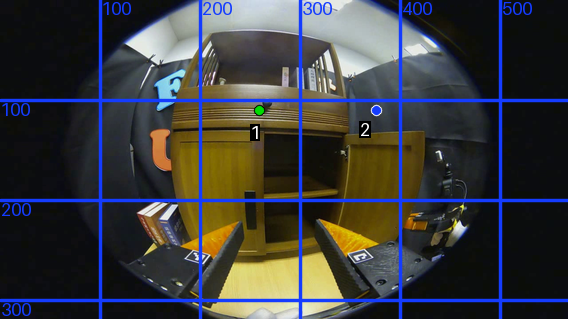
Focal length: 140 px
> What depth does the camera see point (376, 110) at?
84.1 cm
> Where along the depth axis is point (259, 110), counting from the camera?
35.2 cm
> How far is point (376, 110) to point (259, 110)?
96.9 cm
